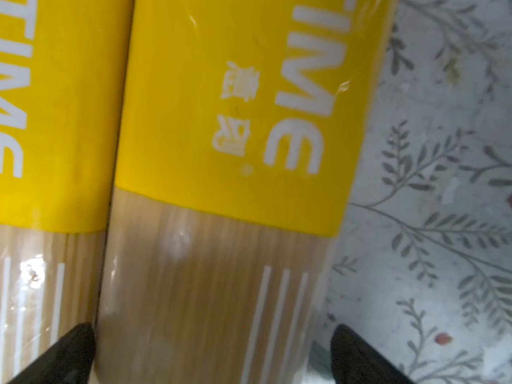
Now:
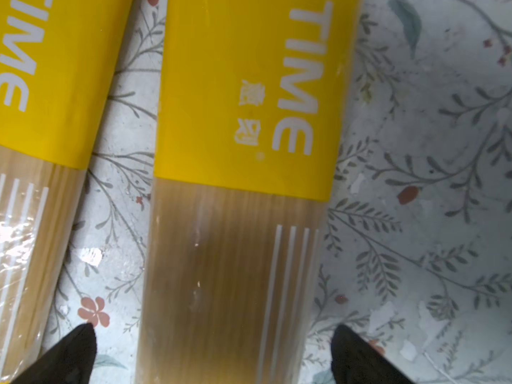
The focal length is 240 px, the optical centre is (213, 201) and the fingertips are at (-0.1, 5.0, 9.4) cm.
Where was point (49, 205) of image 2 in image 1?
[68, 285]
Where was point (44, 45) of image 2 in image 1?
[33, 88]
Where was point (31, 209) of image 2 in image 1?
[47, 294]
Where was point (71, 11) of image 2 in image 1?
[61, 39]
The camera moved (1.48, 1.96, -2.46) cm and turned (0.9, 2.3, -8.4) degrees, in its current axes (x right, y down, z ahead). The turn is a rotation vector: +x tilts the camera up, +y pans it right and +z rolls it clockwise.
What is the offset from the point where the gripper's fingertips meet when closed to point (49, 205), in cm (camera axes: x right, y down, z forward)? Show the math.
In image 1: (68, 285)
Lens distortion: small
Without the rotation = (68, 285) rotated by (-0.9, -2.3, 8.4) degrees = (42, 268)
Parallax in y = 268 − 205 = 63 px
Pixels from centre = 268 − 201 = 67 px
Depth = (focal length × move down − pixels from centre × move ahead) ÷ parallax = (240 × 1.96 − 67 × (-2.46)) ÷ 63 = (470.4 − (-164.82)) ÷ 63 = 635.22 ÷ 63 = 10.1 cm
Right of the camera = (x − centre x) × depth ÷ focal length = (49 − 213) × 10.1 ÷ 240 = -6.9 cm
Down from the camera = (y − centre y) × depth ÷ focal length = (205 − 201) × 10.1 ÷ 240 = 0.2 cm
From the fingertips = (right, down, depth) − fingertips = (-6.9, 0.2, 10.1) − (-0.1, 5.0, 9.4) = (-6.8, -4.8, 0.7) cm
Between the fingers? no
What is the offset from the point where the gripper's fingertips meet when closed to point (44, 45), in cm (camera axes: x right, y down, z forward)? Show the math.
In image 1: (33, 88)
Lens distortion: small, but non-square pixels can throw off triangulation
Estimated depth ≈ 9.7 cm
Right of the camera ≈ -6.8 cm
Down from the camera ≈ -5.9 cm
From the fingertips = (right, down, depth) − fingertips = (-6.8, -5.9, 9.7) − (-0.1, 5.0, 9.4) = (-6.7, -10.9, 0.3) cm
Between the fingers? no
